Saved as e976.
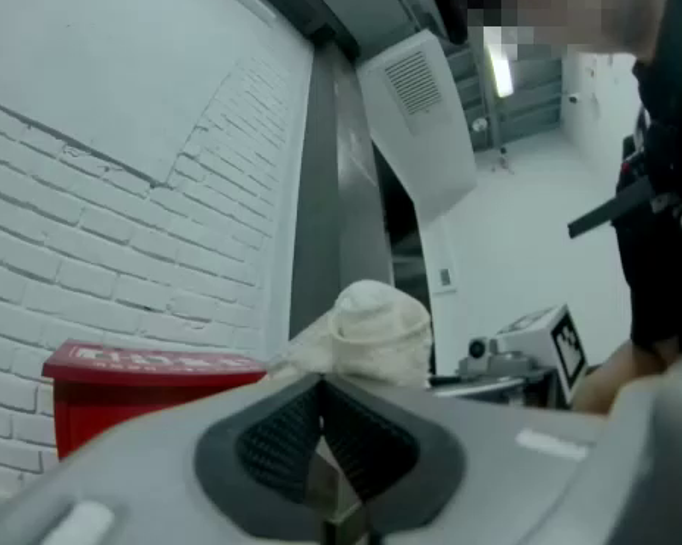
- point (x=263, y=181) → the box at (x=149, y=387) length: 0.74 m
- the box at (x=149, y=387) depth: 0.20 m
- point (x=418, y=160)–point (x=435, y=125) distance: 0.49 m
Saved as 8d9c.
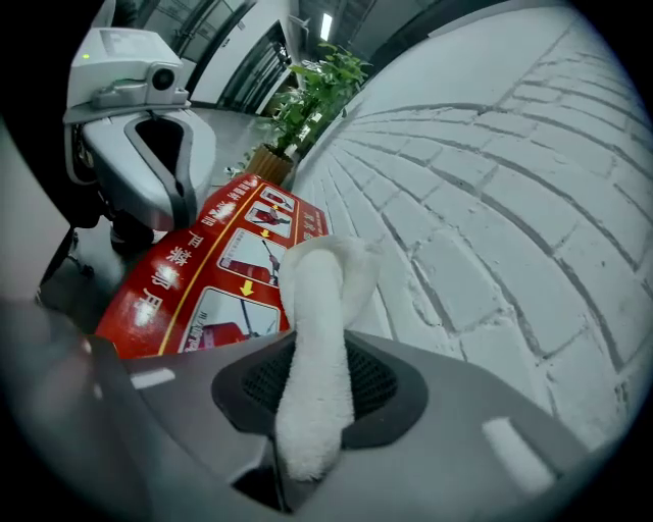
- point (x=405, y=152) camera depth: 0.34 m
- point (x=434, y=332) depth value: 0.16 m
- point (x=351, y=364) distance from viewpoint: 0.08 m
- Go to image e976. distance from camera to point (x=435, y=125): 1.95 m
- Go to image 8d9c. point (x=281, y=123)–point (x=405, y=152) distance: 1.25 m
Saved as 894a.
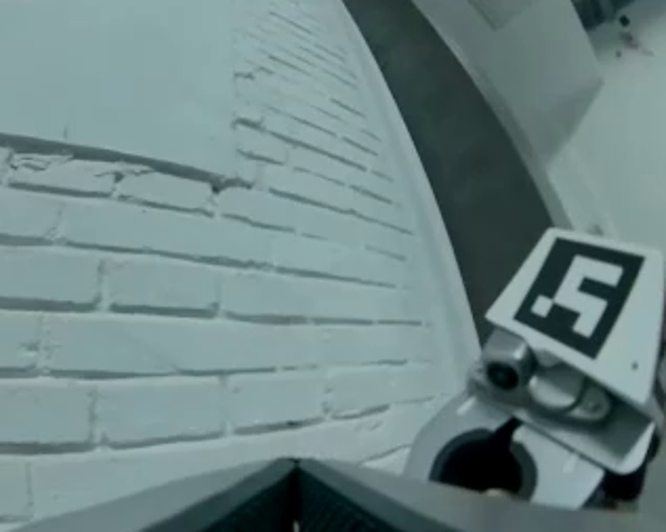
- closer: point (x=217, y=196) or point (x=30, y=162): point (x=30, y=162)
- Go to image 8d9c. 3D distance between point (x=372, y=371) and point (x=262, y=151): 1.62 m
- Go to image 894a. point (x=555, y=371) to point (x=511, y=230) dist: 0.50 m
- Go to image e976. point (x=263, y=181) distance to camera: 0.75 m
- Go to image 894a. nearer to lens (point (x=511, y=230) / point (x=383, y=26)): point (x=511, y=230)
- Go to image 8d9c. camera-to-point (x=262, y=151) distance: 1.19 m
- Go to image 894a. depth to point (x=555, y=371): 0.14 m
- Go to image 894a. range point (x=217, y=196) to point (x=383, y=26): 0.89 m
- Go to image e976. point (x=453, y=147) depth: 2.19 m
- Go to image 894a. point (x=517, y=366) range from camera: 0.14 m
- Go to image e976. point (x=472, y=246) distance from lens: 2.65 m
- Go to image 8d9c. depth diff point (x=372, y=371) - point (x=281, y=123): -0.99 m
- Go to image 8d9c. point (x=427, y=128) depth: 0.30 m
